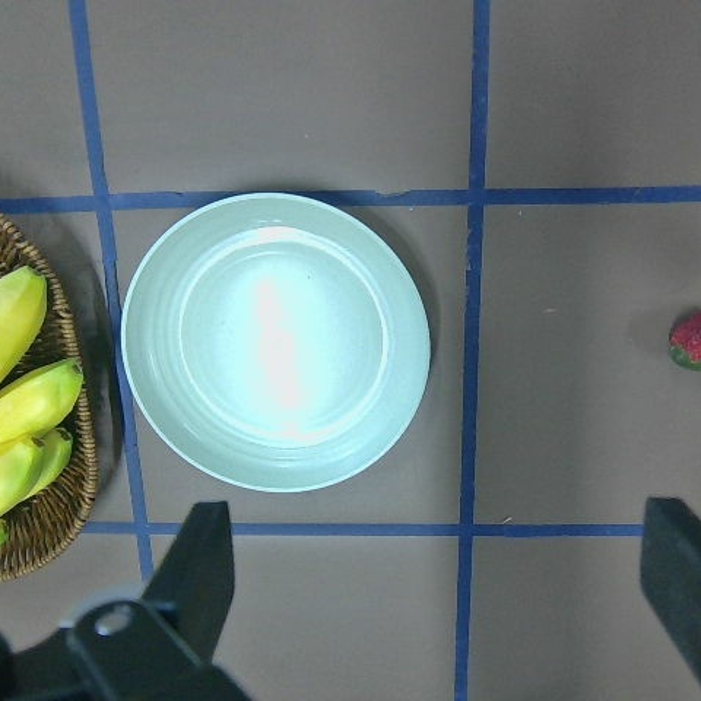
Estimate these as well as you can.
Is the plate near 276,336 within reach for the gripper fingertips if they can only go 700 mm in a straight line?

Yep

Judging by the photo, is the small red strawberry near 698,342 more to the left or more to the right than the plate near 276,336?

Right

